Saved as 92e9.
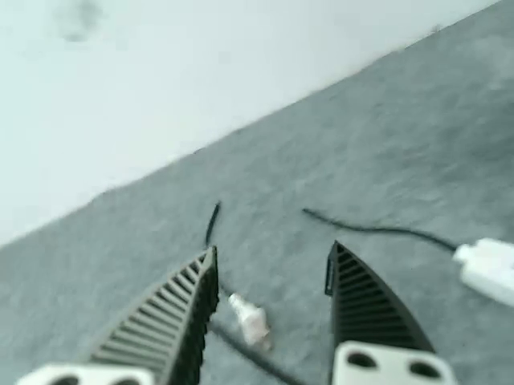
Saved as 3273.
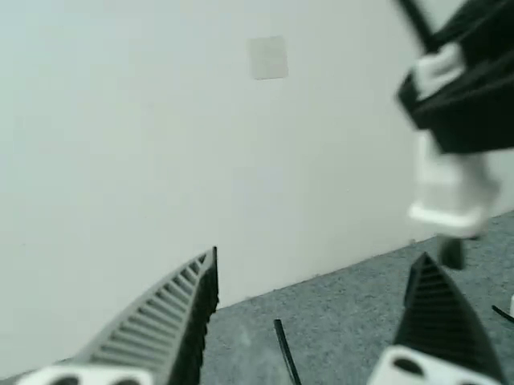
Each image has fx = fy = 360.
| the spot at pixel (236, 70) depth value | 521 millimeters |
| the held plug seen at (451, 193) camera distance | 126 millimeters |
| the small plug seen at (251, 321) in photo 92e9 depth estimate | 251 millimeters |
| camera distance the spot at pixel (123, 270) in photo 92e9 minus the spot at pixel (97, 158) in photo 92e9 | -99 millimeters |
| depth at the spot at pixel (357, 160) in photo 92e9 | 361 millimeters |
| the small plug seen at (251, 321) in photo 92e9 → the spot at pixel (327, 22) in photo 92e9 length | 375 millimeters |
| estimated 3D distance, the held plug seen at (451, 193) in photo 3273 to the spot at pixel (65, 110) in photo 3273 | 481 millimeters |
